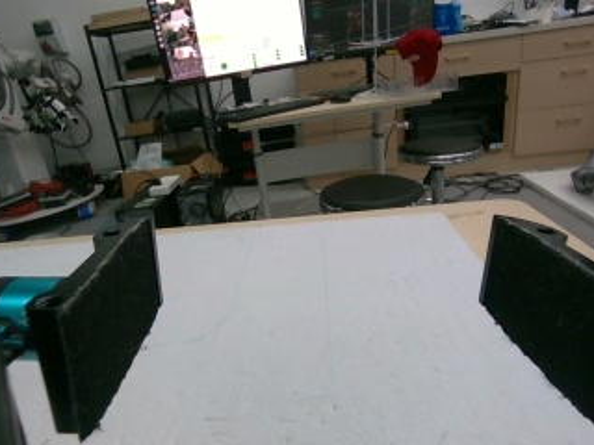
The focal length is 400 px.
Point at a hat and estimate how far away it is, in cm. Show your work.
Pixel: (418, 43)
Endpoints: (412, 30), (434, 73)
Span in the image = √((434 - 412)² + (73 - 30)²) = 48 px
True span ≈ 17.7 cm
Depth = focal length · true span / span in the image = 400 · 17.7 / 48 = 147.5 cm
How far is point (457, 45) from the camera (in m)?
2.39
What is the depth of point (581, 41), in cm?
228.9
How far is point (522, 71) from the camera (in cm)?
238.3
